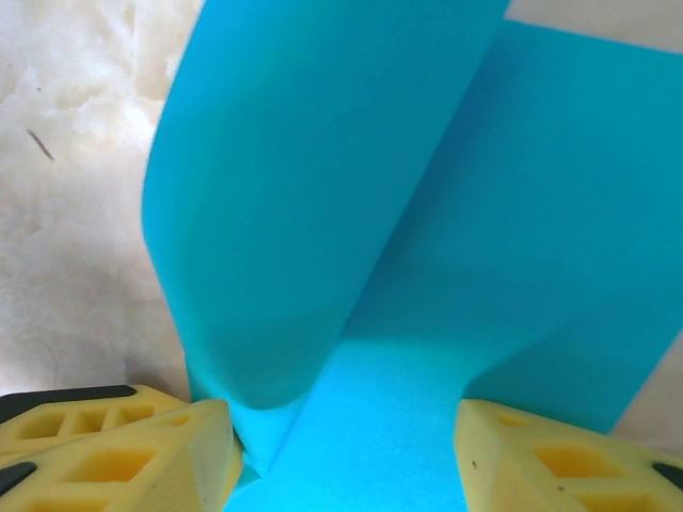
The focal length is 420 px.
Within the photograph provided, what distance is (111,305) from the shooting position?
0.469 ft

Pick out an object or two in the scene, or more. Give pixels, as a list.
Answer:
- paper [320, 213]

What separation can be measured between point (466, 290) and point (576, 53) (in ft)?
0.148

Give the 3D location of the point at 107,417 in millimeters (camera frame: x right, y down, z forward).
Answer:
(-68, 46, 121)

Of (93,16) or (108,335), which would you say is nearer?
(93,16)

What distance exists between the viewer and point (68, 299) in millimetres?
154

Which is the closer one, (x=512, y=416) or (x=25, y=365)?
(x=512, y=416)

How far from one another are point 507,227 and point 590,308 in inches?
0.82

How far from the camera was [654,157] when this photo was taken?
66 mm

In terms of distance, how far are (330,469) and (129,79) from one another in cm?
11.8

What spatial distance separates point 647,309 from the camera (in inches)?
2.83

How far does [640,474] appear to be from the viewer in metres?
0.060

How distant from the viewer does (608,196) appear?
70 mm

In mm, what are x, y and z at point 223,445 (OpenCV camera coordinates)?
(-25, 40, 89)

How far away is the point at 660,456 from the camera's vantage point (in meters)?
0.065

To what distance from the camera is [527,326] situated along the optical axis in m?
0.082

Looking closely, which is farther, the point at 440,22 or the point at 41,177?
the point at 41,177
